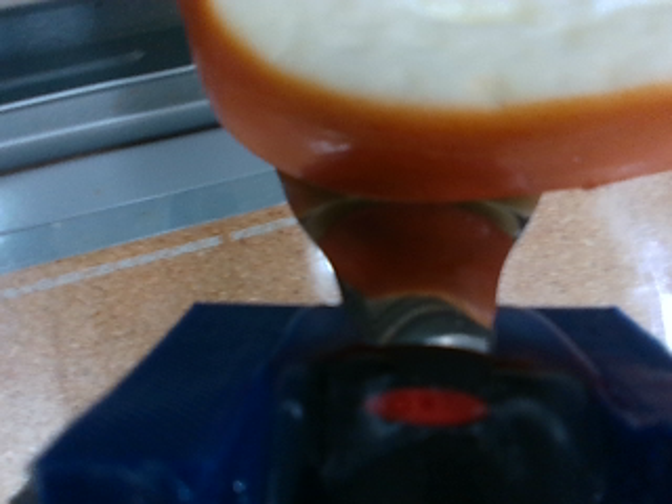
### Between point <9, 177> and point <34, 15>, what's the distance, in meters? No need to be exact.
Just about 0.04 m.

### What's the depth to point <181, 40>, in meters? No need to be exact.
The camera is 0.15 m from point <181, 40>.

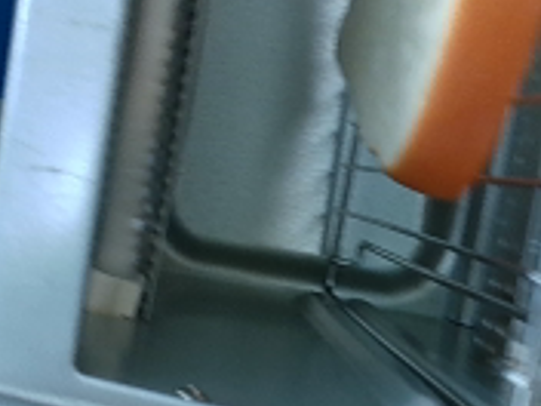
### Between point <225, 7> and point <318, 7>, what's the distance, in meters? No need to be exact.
Just about 0.04 m.

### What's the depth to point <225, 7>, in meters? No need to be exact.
The camera is 0.41 m from point <225, 7>.

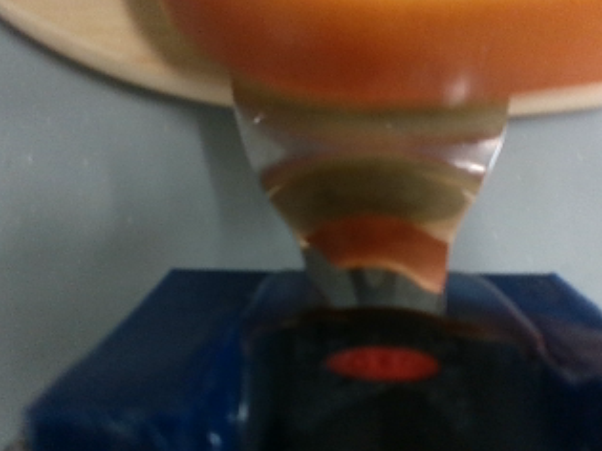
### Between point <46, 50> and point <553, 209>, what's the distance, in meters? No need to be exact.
Just about 0.10 m.

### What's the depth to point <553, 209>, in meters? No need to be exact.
The camera is 0.11 m from point <553, 209>.

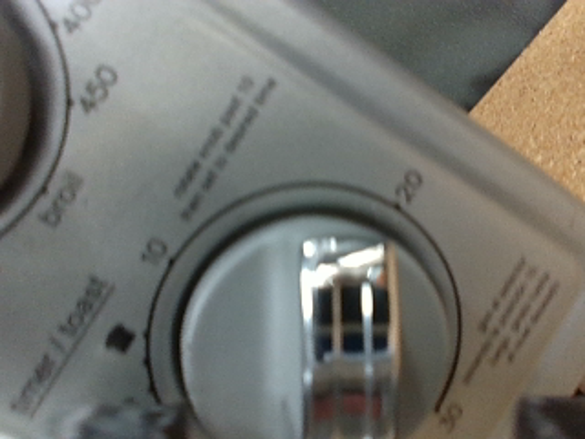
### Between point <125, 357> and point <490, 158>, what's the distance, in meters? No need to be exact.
Just about 0.06 m.

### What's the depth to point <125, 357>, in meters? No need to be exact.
The camera is 0.07 m from point <125, 357>.

